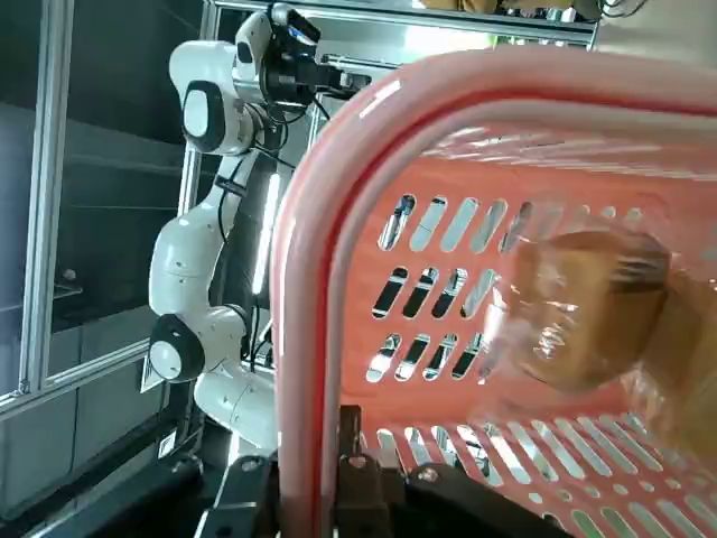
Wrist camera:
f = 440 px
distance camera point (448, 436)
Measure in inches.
Approx. 10 in.
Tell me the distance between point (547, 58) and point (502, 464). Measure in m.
Approx. 0.20 m.
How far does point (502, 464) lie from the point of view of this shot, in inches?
Approx. 9 in.
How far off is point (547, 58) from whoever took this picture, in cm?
Approx. 8 cm.
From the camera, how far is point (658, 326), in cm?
Approx. 26 cm.
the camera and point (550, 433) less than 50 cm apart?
Yes.
